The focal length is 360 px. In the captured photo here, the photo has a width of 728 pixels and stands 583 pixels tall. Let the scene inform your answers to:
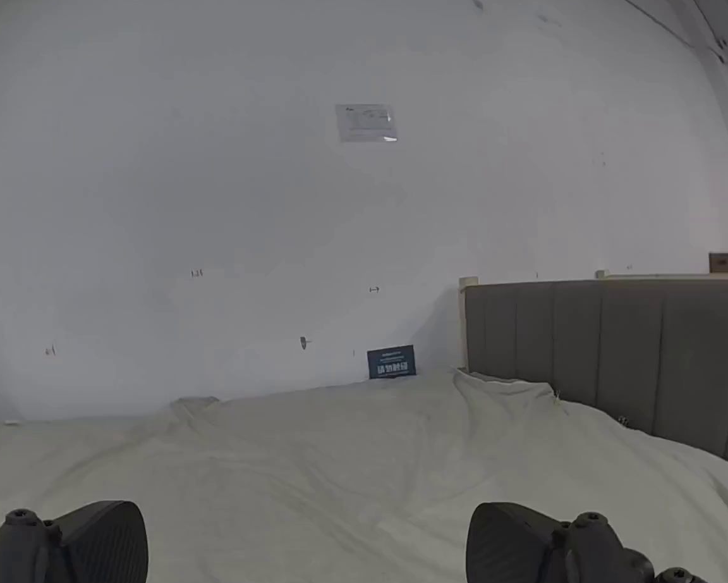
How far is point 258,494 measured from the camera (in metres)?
0.52

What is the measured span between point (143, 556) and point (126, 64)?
5.508 feet

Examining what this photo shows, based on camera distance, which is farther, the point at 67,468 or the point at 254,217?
the point at 254,217

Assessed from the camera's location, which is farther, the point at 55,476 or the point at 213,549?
the point at 55,476

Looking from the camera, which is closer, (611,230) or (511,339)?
(511,339)

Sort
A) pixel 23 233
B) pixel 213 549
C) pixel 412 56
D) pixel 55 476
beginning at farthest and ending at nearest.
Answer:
1. pixel 412 56
2. pixel 23 233
3. pixel 55 476
4. pixel 213 549

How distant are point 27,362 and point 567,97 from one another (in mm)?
2775

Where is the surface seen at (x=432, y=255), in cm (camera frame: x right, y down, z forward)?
(25.8, -13.8, 134.1)

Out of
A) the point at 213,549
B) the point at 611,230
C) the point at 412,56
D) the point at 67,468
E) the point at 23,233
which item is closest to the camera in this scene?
the point at 213,549

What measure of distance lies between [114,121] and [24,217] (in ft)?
1.72

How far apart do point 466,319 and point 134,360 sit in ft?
3.88

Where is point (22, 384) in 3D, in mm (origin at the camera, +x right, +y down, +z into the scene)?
(-1330, 323, 933)

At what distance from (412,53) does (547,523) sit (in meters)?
1.69

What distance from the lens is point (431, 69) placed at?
4.511 ft

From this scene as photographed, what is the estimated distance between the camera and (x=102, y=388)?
102.7 centimetres

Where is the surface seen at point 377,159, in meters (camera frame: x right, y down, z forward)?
(0.061, -0.495, 1.302)

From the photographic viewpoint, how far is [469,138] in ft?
4.60

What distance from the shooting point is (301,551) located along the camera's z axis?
1.236 feet

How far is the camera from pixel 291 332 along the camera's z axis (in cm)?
120.8

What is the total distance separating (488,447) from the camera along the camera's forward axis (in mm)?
604

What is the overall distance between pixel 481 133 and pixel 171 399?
161.3 cm

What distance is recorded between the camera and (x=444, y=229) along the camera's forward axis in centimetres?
135.6

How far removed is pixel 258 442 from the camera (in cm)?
73.1
